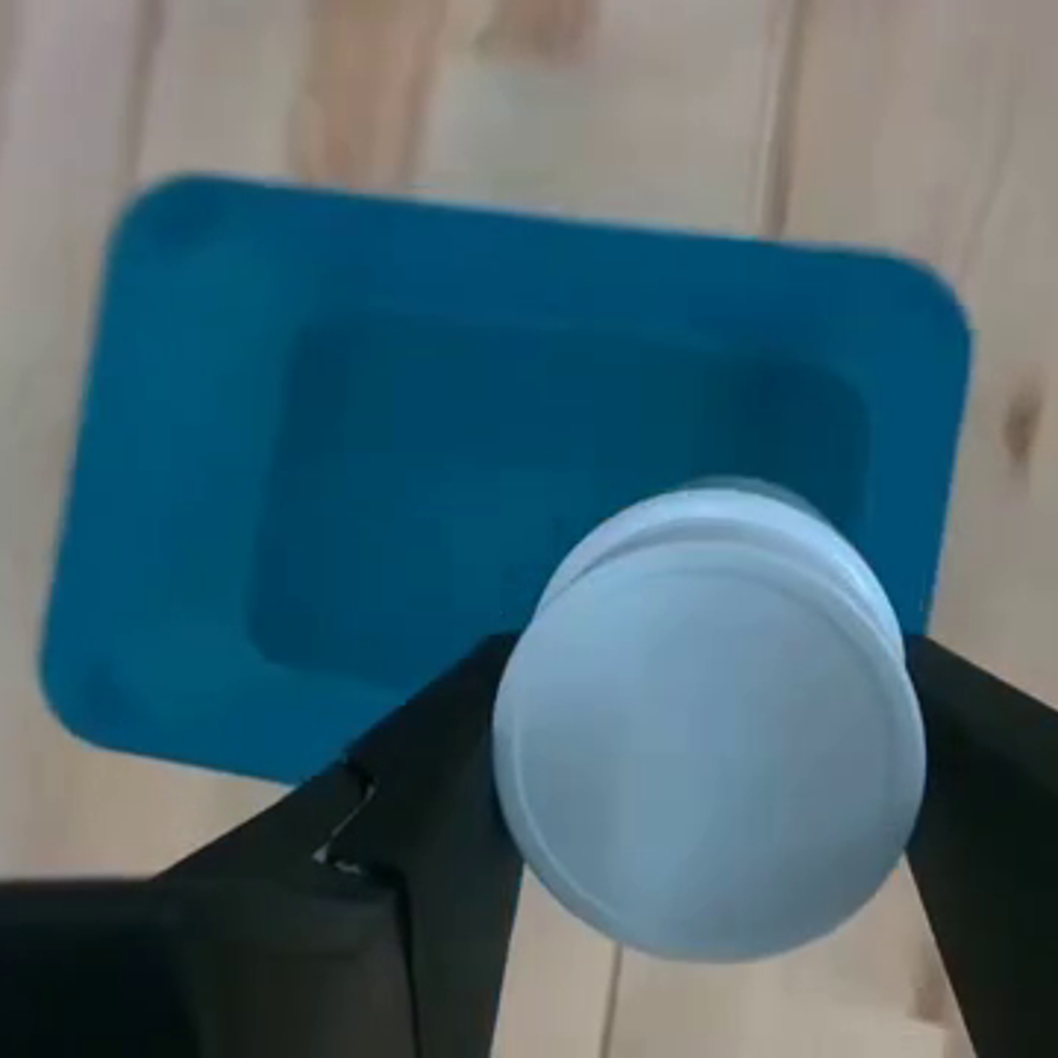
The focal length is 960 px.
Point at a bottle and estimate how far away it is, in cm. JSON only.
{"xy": [712, 759], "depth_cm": 8.1}
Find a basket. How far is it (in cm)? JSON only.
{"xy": [201, 501], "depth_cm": 24.9}
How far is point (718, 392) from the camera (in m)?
0.256
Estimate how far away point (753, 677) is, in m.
0.080
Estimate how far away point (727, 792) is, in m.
0.082
